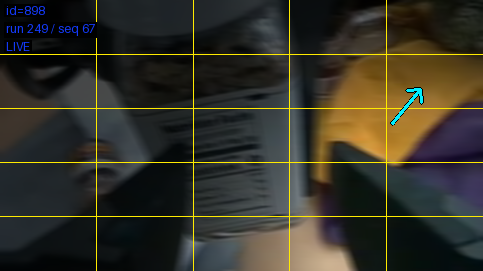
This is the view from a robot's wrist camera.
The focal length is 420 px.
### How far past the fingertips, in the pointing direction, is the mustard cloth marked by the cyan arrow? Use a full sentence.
To be level with the mustard cloth marked by the cyan arrow, the gripper must still advance 7.7 in.

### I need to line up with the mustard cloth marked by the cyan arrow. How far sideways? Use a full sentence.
The TCP must translate sideways to align with the mustard cloth marked by the cyan arrow, by 5.4 in to the right.

